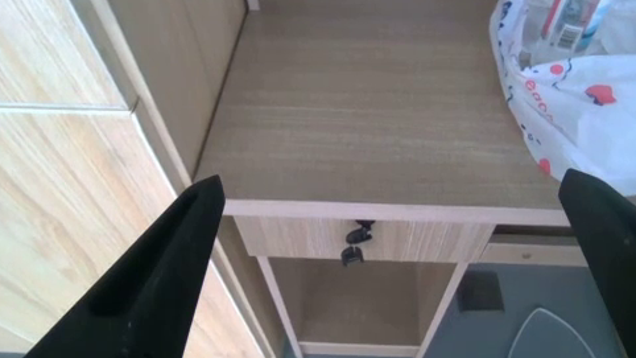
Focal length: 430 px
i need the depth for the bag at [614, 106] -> 0.358 meters
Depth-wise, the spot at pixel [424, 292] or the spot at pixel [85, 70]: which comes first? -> the spot at pixel [85, 70]
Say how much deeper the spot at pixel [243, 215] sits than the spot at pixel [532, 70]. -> 0.068 meters
